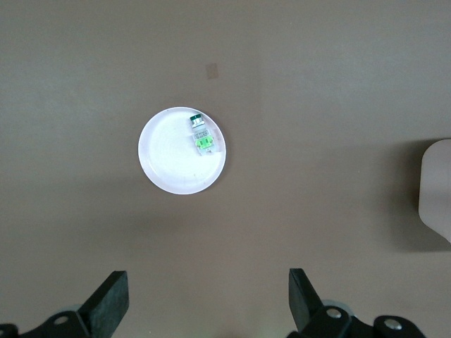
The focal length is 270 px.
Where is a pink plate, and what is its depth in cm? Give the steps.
Position in the image: (165, 170)
Endpoints: (138, 151), (225, 151)
Span in the image = 225 - 138 = 87 px
Real span ≈ 18.6 cm
Distance from the camera = focal length * real span / span in the image = 270 * 18.6 / 87 = 57.7 cm
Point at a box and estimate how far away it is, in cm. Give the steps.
Position in the image: (437, 191)
Endpoints: (434, 143), (434, 230)
Span in the image = 230 - 143 = 87 px
Real span ≈ 18.1 cm
Distance from the camera = focal length * real span / span in the image = 270 * 18.1 / 87 = 56.2 cm
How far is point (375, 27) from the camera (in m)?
0.541
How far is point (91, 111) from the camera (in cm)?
58.1
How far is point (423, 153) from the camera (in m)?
0.583
